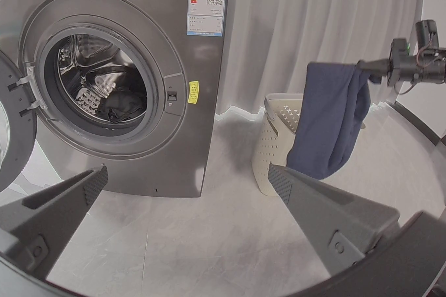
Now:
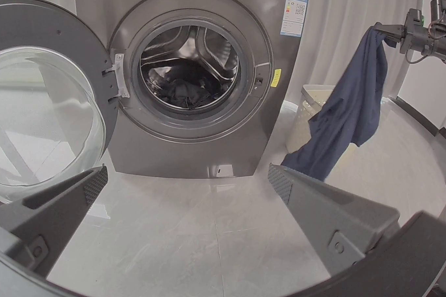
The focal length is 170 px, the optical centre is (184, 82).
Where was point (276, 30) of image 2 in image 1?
[180, 30]
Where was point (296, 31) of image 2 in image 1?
[212, 29]
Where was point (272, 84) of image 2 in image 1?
[190, 100]
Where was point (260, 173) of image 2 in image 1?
[210, 195]
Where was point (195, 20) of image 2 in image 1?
[82, 28]
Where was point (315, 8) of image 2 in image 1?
[292, 2]
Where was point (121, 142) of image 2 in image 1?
[54, 152]
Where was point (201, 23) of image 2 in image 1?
[89, 31]
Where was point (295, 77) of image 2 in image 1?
[272, 81]
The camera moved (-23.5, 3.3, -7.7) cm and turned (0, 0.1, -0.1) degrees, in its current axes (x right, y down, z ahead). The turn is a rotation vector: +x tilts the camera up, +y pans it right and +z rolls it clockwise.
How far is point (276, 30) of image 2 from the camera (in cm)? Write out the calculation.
Same point in image 1: (180, 30)
Lens distortion: too large to triangulate
Depth ≈ 38.0 cm
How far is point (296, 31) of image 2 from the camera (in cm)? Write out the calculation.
Same point in image 1: (212, 29)
Lens distortion: too large to triangulate
Depth ≈ 38.0 cm
